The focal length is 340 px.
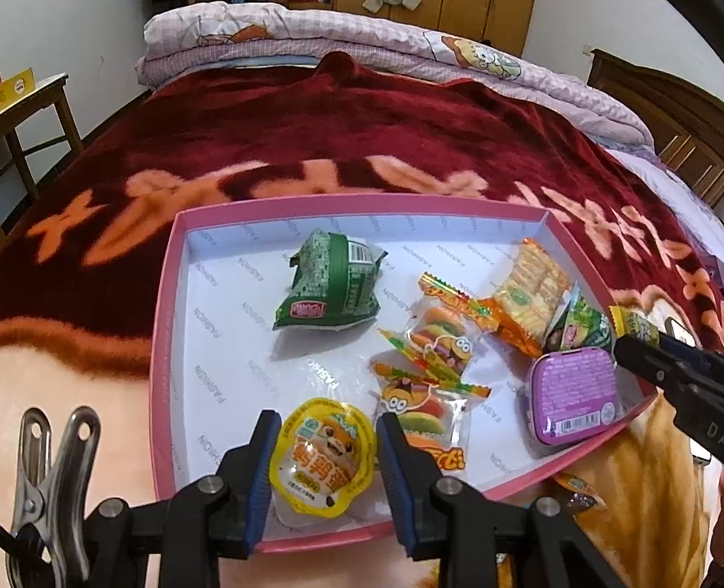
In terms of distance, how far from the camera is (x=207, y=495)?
0.063m

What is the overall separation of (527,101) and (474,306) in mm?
786

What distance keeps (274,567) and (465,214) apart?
24.2cm

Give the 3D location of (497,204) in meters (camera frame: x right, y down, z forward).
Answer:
(0.103, -0.069, 0.236)

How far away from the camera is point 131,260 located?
0.601 feet

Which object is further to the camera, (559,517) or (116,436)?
(116,436)

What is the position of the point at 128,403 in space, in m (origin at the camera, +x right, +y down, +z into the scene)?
(-0.113, 0.051, 0.129)

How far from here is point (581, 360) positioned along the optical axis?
5.86 inches

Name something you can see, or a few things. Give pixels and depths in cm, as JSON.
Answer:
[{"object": "yellow jelly cup", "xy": [322, 457], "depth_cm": 10.0}, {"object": "pink box", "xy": [164, 344], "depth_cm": 12.5}]

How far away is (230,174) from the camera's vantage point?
0.242 meters

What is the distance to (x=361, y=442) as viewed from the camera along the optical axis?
10.6 centimetres

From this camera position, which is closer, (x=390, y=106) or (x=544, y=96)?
(x=390, y=106)

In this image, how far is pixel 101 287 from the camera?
6.61 inches

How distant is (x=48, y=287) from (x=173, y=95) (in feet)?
1.713

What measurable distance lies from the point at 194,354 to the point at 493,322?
15.6cm

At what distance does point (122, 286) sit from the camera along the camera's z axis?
17.1cm

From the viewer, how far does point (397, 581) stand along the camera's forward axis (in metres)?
0.102

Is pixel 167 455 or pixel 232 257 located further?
pixel 232 257
